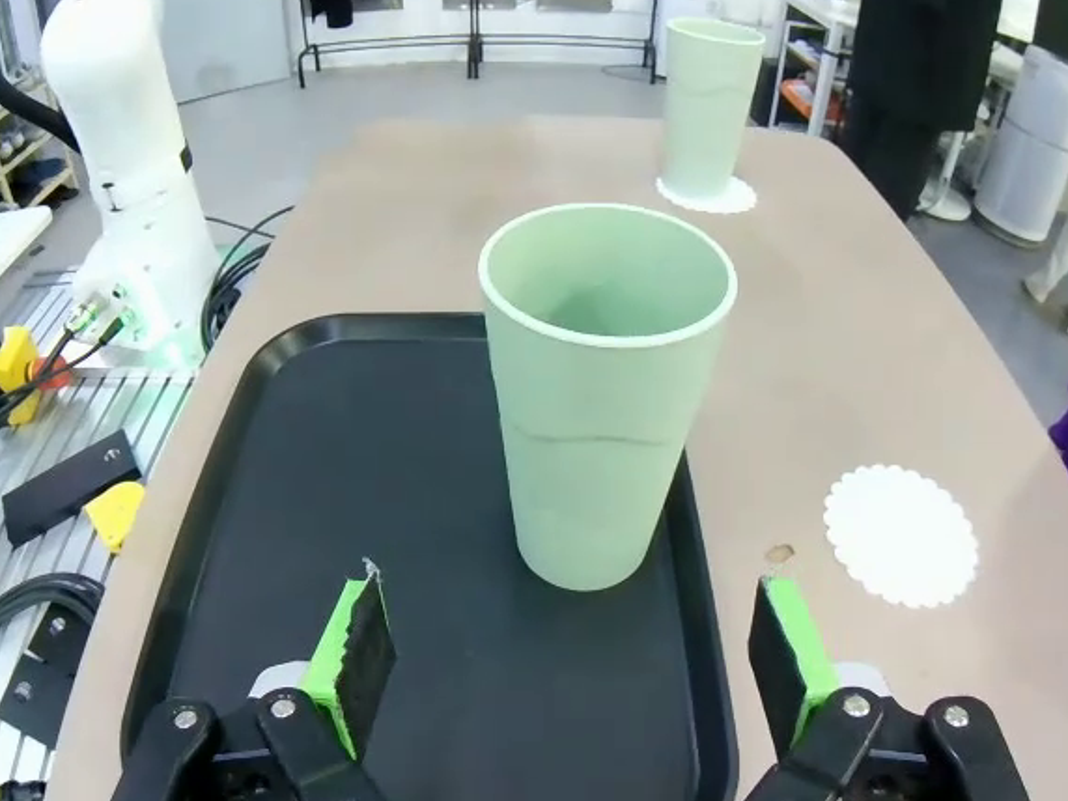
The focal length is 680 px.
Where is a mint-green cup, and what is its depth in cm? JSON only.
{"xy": [611, 297], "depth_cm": 27.4}
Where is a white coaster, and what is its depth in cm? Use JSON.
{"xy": [904, 540], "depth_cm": 33.4}
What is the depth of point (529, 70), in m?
3.559
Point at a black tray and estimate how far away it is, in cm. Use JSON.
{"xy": [536, 697], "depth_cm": 27.1}
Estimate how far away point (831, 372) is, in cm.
43.1
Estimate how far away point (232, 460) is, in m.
0.354
